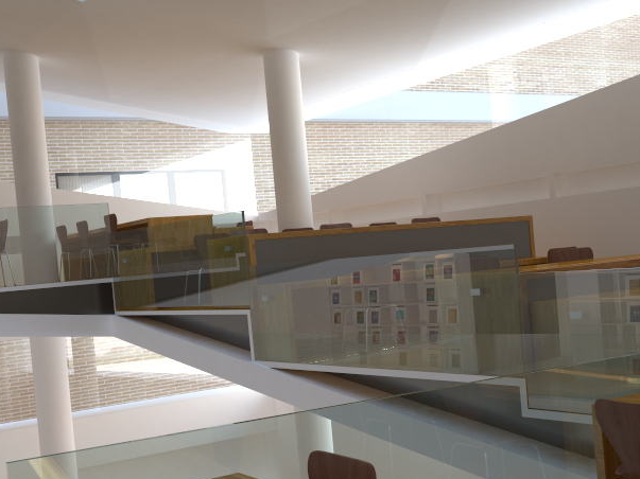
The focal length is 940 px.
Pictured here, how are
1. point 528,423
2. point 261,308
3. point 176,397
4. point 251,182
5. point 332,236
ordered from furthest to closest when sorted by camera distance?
point 251,182, point 176,397, point 332,236, point 261,308, point 528,423

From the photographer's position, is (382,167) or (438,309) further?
(382,167)

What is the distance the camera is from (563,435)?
4037 millimetres

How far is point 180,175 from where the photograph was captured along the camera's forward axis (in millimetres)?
15255

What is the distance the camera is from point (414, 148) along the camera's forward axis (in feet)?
40.2

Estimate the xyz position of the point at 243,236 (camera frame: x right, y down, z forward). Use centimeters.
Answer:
(-62, -2, 761)

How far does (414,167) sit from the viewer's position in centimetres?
1207

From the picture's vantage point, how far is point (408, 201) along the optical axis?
41.3 ft

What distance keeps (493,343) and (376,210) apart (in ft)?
25.5

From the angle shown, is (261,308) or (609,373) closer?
(609,373)

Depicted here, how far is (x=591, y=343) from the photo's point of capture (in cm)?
493

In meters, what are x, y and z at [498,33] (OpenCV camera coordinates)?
(1.96, -2.26, 10.42)

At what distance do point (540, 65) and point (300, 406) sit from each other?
17.1 ft

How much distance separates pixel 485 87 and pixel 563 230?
2.09m

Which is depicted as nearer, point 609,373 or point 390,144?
point 609,373

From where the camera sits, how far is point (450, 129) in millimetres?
11617

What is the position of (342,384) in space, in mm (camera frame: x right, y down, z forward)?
(165, 1068, 6896)

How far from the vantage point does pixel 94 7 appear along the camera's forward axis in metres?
9.87

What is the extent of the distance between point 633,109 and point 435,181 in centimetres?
308

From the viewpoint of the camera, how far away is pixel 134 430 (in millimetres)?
14298

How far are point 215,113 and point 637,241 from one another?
7712mm

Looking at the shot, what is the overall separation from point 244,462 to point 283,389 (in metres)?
3.88

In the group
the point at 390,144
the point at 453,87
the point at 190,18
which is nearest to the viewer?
the point at 190,18
